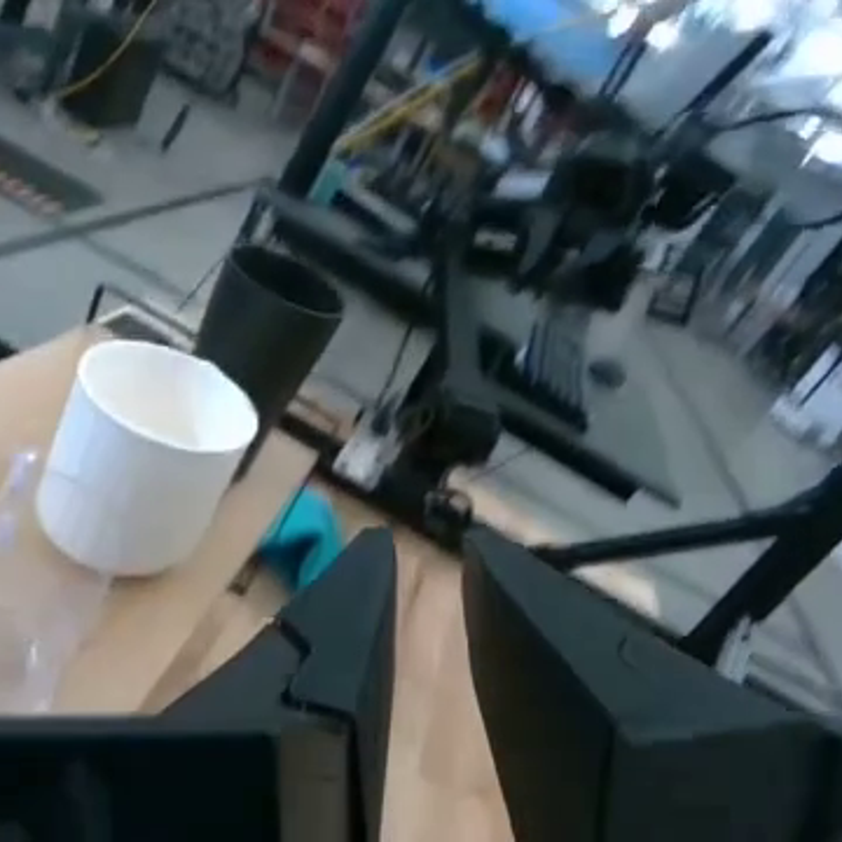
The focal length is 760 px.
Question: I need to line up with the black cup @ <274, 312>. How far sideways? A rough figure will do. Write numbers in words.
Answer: fifty-nine millimetres left

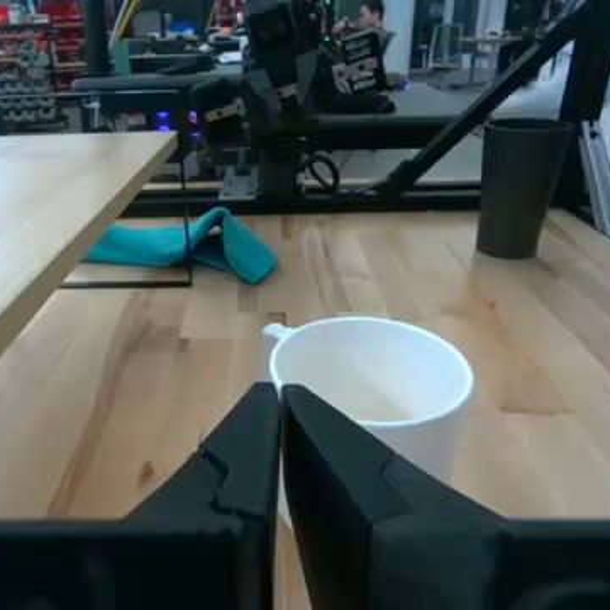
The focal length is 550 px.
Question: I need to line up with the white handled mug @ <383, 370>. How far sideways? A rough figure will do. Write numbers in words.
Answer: sixty-eight millimetres right

